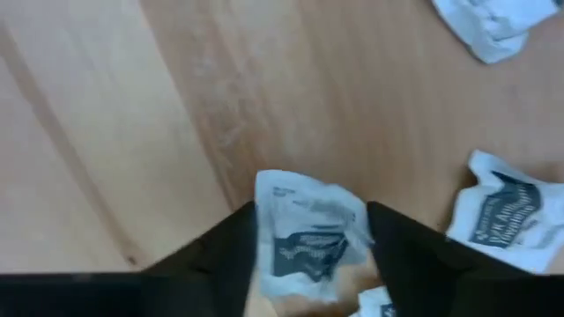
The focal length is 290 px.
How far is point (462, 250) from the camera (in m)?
0.066
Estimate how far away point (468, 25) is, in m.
0.087
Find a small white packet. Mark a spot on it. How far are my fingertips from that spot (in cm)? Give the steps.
Where the fingertips would meet: pixel (310, 211), depth ≈ 11.0 cm
Small white packet: pixel (314, 232), depth ≈ 9.7 cm
Ahead = object depth - fingertip depth = 9.7 - 11.0 = -1.3 cm
Right of the fingertips ≈ 0.0 cm
Down from the fingertips ≈ 0.5 cm
Distance = √(ahead² + right² + down²) = √((-1.3)² + 0.0² + 0.5²) = 1.4 cm
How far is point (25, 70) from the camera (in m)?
0.080
